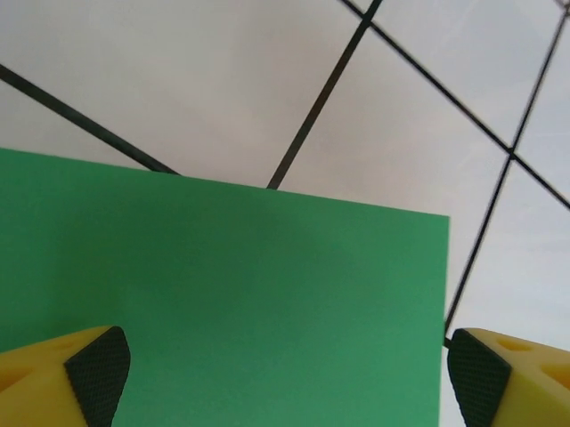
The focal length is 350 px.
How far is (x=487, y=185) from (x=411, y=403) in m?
0.11

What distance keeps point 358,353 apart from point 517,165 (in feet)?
0.42

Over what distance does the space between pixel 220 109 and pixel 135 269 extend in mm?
61

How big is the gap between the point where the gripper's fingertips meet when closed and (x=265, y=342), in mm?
34

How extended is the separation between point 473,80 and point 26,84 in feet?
0.60

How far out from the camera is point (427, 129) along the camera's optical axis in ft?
0.52

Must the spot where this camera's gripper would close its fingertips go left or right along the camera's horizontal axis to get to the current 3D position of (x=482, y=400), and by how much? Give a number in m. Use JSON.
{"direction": "right", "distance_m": 0.044}

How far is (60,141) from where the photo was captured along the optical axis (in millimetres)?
105

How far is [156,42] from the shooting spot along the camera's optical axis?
11.7cm

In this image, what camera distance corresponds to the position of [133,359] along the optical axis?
0.11m

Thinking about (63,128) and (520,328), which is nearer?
(63,128)

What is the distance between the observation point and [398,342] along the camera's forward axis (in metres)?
0.15

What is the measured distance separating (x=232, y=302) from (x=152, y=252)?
32 millimetres

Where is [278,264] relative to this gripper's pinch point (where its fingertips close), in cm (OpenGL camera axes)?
(-0.3, 1.6, -3.5)

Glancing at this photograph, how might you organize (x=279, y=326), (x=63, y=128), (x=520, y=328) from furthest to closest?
(x=520, y=328) → (x=279, y=326) → (x=63, y=128)

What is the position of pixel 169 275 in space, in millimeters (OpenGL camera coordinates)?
(-37, -19, -115)

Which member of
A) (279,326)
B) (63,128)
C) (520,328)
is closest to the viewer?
(63,128)

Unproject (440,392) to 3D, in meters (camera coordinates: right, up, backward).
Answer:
(0.069, -0.077, -0.152)

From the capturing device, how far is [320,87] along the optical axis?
0.14m

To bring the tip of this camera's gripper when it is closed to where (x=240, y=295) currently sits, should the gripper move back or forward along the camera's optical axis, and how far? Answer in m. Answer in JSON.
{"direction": "forward", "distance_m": 0.029}

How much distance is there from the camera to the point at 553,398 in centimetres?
6.0

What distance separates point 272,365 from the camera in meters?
0.13

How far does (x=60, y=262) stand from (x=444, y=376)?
157 millimetres

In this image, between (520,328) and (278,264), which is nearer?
(278,264)

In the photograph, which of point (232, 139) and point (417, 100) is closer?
point (232, 139)

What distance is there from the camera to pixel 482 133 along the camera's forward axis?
0.17 meters

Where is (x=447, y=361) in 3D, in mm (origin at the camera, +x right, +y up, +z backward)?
(45, -40, -96)
